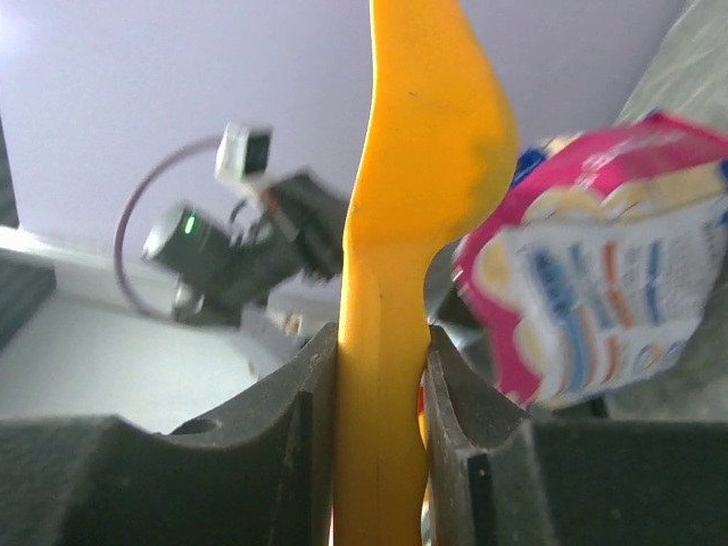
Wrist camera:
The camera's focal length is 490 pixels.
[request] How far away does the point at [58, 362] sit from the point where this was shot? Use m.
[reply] 3.099 meters.
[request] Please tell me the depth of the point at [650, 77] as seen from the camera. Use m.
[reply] 0.600 meters.
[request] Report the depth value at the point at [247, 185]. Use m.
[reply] 0.445 meters.
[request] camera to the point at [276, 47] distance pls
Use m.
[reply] 0.685 meters.
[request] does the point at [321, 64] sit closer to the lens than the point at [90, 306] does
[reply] Yes.
